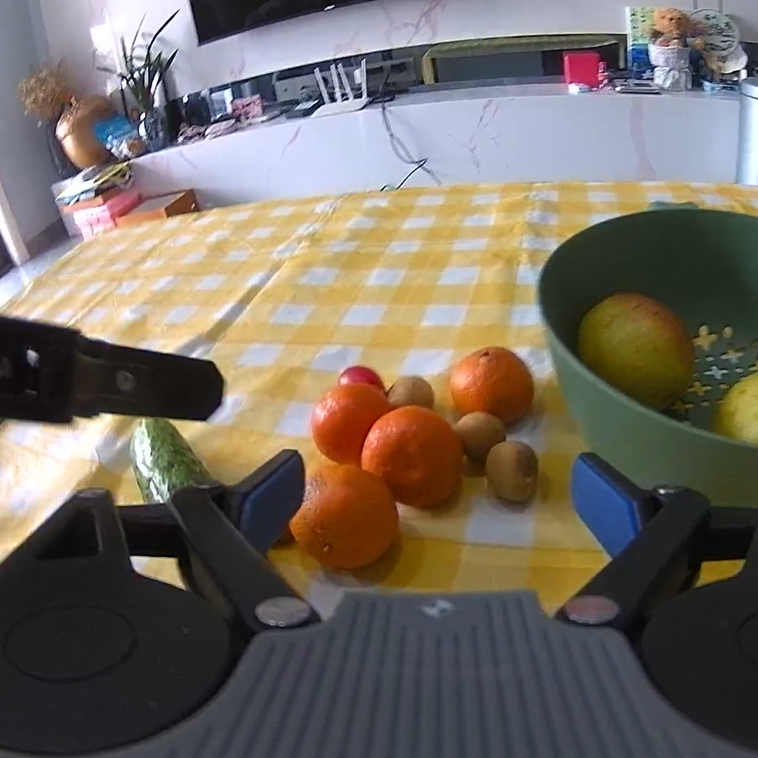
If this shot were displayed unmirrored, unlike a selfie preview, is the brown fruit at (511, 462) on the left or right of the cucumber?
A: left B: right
B
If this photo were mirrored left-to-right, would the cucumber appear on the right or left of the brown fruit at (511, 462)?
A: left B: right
B
